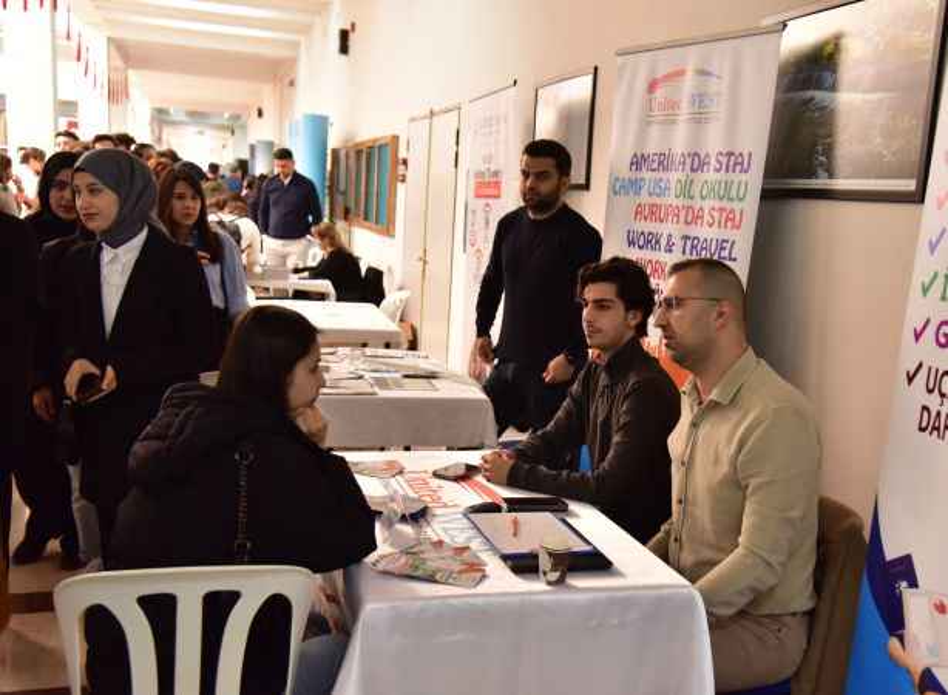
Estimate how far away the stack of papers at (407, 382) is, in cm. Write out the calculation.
Opposite edges: (371, 383), (434, 384)
Physical size across the line of sight ≈ 23.3 cm
Apparent size = √((434 - 371)² + (384 - 383)²) = 63 px
Focal length ≈ 900 px
Distance from the camera = focal length · physical size / apparent size = 900 · 23.3 / 63 = 332.9 cm
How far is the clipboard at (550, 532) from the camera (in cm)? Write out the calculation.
Opposite edges: (466, 515), (611, 566)
Physical size across the line of sight ≈ 30.6 cm
Apparent size = √((611 - 466)² + (566 - 515)²) = 154 px
Distance from the camera = focal length · physical size / apparent size = 900 · 30.6 / 154 = 178.8 cm
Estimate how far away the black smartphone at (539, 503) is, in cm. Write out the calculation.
Opposite edges: (502, 503), (568, 504)
Physical size across the line of sight ≈ 14.8 cm
Apparent size = √((568 - 502)² + (504 - 503)²) = 66 px
Distance from the camera = focal length · physical size / apparent size = 900 · 14.8 / 66 = 201.8 cm
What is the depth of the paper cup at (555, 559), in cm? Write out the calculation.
Opposite edges: (553, 538), (553, 585)
Physical size across the line of sight ≈ 8.5 cm
Apparent size = 585 - 538 = 47 px
Distance from the camera = focal length · physical size / apparent size = 900 · 8.5 / 47 = 162.8 cm
